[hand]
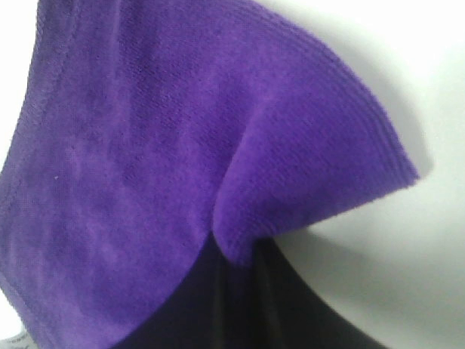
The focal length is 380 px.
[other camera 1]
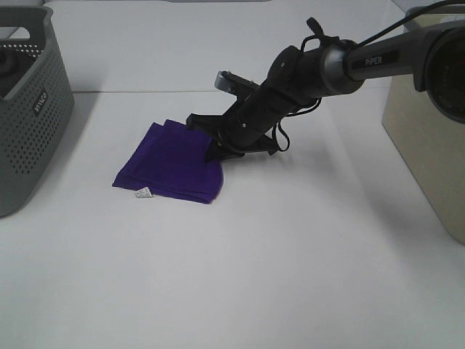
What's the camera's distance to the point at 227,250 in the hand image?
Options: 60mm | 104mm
104mm
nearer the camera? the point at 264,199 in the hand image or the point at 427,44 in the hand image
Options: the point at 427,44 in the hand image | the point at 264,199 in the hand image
the point at 427,44 in the hand image
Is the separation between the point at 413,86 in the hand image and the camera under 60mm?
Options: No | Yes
No
